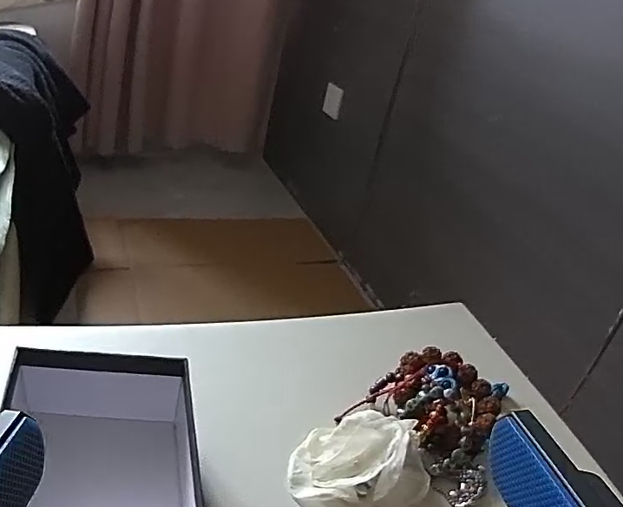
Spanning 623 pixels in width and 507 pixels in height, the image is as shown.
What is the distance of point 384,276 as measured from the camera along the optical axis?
4.118 ft

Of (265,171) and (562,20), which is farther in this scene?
(265,171)

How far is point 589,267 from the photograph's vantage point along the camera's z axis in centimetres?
75.2

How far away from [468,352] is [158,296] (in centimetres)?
82.8

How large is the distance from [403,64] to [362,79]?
0.570 feet

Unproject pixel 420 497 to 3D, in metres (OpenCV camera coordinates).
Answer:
(0.072, 0.156, 0.314)

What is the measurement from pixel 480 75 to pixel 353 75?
0.475 meters

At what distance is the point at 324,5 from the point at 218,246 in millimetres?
785

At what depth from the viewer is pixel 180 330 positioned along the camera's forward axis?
1.345ft

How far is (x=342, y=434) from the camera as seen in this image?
34.0 centimetres

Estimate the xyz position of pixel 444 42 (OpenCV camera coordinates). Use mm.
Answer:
(284, -438, 1033)

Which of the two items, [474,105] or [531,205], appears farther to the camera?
[474,105]

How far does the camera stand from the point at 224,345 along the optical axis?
40.7cm

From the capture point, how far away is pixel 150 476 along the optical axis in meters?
0.283

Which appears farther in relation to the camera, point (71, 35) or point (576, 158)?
point (71, 35)

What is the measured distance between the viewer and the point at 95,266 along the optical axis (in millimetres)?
1171

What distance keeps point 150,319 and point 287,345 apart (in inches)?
28.12

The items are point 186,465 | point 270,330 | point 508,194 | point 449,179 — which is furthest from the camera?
point 449,179

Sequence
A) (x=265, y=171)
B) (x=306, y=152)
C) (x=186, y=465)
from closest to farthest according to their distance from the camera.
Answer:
1. (x=186, y=465)
2. (x=306, y=152)
3. (x=265, y=171)

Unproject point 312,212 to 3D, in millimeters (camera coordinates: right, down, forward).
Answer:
(4, -122, 1586)

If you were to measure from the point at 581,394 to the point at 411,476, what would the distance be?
57.3cm

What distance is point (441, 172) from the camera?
3.516 ft

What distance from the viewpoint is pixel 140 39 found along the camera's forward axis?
1.430 m
